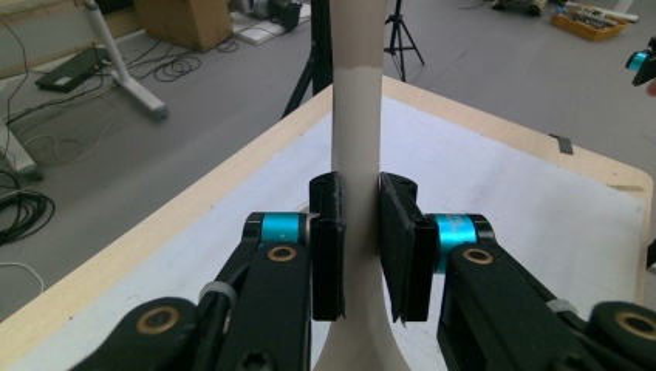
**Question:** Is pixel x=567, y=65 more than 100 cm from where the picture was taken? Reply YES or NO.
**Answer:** YES

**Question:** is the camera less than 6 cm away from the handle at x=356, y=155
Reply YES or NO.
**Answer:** NO

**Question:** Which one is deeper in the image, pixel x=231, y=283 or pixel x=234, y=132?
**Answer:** Pixel x=234, y=132

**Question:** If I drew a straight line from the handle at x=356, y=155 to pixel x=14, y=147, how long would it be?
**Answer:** About 186.6 cm

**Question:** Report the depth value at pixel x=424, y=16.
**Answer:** About 259.7 cm

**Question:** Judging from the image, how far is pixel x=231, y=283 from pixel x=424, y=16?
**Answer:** About 296.3 cm

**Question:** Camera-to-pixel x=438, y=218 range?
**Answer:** About 8.0 cm

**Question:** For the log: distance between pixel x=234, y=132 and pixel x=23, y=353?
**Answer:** About 134.3 cm

